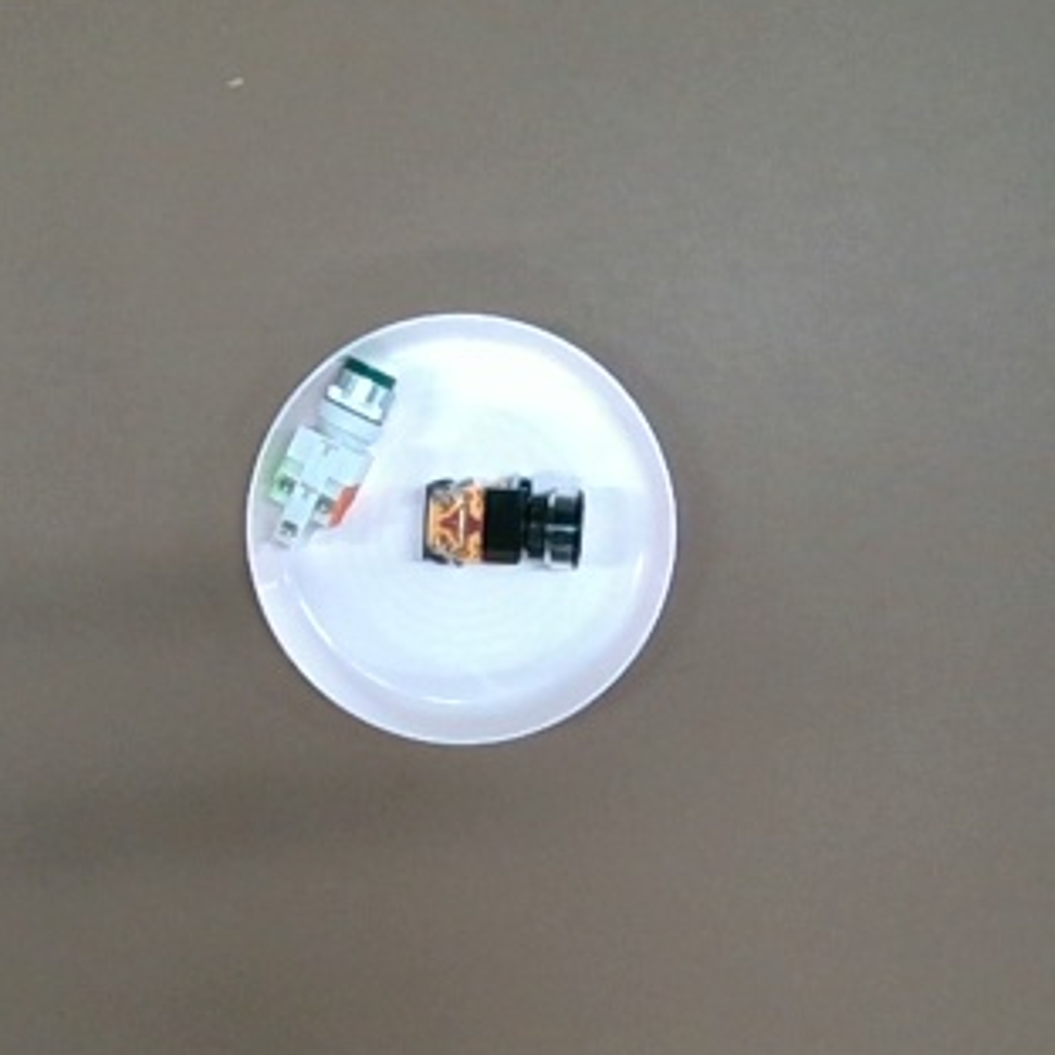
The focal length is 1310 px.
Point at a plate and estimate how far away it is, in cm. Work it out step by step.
Pixel: (434, 650)
Opposite edges: (248, 529), (674, 529)
Apparent size = 674 - 248 = 426 px
Real size: about 18.4 cm
Distance = focal length * real size / apparent size = 1310 * 18.4 / 426 = 56.6 cm
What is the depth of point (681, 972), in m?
0.610
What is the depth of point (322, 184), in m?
0.555
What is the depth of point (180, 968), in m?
0.625
